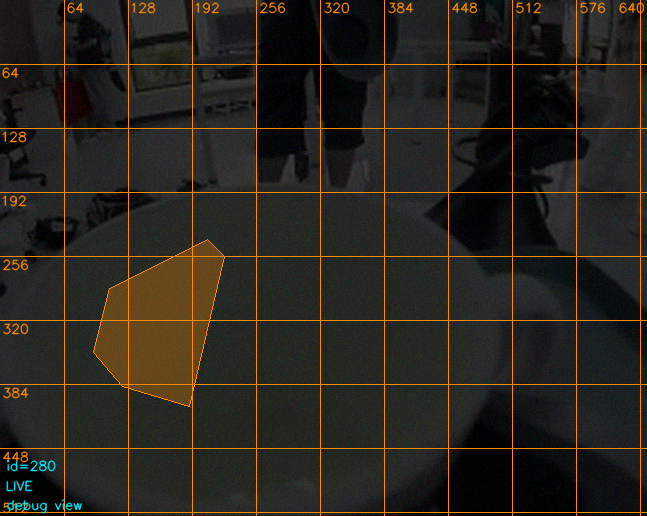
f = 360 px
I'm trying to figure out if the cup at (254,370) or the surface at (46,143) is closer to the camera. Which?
The cup at (254,370).
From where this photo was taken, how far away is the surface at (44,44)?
3058 millimeters.
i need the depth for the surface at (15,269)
1340 millimeters.
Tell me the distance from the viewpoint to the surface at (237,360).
106 millimeters.
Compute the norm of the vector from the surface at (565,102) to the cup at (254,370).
222 millimeters.
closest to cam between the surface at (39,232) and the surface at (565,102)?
The surface at (565,102).
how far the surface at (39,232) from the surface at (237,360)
1954 millimeters.
